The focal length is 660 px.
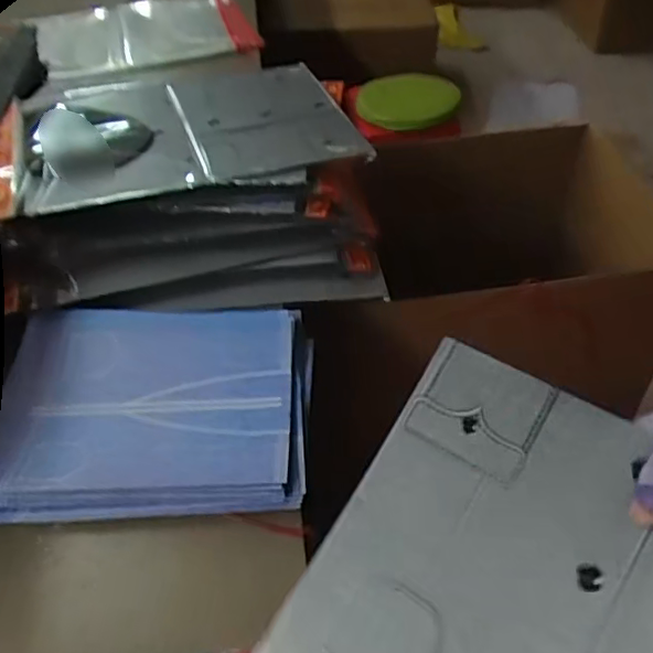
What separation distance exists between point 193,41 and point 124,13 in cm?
17.0

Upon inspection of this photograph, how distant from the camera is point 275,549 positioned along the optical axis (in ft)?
1.830

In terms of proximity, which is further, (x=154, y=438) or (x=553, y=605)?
(x=154, y=438)

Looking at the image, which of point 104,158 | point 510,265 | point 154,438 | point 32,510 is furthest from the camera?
point 510,265

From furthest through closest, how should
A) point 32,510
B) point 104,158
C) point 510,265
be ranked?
point 510,265, point 104,158, point 32,510

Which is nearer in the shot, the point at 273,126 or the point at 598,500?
the point at 598,500

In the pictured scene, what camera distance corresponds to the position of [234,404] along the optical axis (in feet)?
2.125

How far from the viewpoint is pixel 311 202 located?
777 millimetres

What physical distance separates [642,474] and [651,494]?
13mm

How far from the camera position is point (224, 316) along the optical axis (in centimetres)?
73.8

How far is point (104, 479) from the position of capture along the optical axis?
57.3 centimetres

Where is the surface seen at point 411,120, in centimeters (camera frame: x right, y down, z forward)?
(23.2, -55.9, 180.3)

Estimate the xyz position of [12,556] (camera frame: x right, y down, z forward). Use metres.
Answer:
(-0.262, 0.192, 0.553)

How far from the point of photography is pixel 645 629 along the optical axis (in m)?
0.334

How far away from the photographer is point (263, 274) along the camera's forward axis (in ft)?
2.614

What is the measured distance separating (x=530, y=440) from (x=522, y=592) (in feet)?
0.287

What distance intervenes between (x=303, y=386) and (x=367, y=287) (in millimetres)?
174

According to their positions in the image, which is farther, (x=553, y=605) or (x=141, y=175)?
(x=141, y=175)

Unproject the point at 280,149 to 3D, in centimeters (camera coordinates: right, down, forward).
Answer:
(-5.4, -21.0, 78.8)

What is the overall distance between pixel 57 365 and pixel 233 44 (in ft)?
3.296

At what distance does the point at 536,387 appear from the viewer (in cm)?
40.9

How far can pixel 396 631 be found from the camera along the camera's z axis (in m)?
0.380

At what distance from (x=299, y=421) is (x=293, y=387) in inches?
1.58
